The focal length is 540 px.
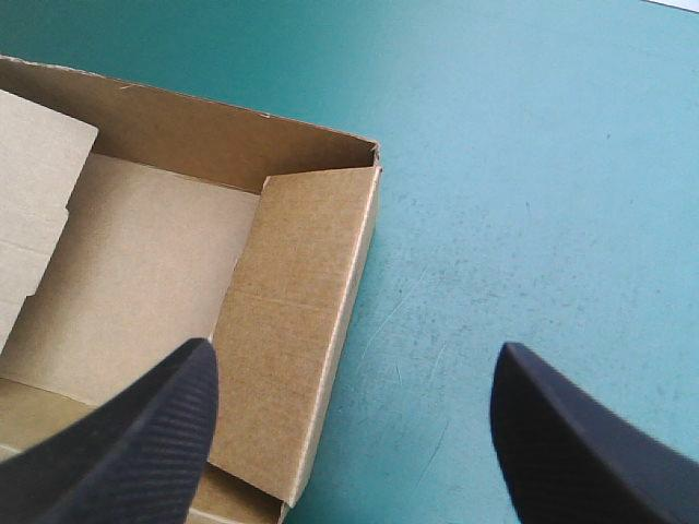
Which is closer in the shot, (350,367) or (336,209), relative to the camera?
(336,209)

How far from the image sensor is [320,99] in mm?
445

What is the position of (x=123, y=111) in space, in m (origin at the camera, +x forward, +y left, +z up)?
(0.364, 0.150, 0.084)

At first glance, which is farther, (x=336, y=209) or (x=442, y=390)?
(x=442, y=390)

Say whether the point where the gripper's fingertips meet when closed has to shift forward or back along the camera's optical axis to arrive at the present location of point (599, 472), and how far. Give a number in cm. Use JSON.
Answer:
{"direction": "back", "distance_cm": 4.7}

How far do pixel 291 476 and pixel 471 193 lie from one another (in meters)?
0.244

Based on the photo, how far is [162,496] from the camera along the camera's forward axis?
92 millimetres

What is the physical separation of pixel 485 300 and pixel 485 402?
6.9cm

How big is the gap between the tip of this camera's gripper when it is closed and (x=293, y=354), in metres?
0.172

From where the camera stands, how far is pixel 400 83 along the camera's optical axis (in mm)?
446

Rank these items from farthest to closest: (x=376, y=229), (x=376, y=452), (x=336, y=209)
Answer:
(x=376, y=229) > (x=376, y=452) > (x=336, y=209)

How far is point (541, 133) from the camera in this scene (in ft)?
1.396

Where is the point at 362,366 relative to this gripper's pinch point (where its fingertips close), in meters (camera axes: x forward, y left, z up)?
(0.253, -0.008, -0.058)

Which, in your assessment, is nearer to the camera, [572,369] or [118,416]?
[118,416]

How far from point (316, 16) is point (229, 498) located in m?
0.380

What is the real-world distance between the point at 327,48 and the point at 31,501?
17.42 inches

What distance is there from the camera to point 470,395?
0.365m

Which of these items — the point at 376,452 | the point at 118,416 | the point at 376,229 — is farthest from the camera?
the point at 376,229

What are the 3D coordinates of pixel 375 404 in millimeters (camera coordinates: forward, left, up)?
(367, -18, -114)

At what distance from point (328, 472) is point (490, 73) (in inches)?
12.93

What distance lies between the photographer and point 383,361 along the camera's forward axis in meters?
0.376

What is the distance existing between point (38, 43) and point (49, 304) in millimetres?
236

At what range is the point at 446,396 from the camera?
0.366m

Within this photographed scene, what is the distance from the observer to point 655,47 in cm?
44.6

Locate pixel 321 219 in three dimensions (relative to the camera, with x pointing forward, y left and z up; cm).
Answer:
(31.4, 1.5, 1.0)

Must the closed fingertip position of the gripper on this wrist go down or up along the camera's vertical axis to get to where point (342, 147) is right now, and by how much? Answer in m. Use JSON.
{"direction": "up", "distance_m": 0.086}

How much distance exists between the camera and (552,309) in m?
0.382
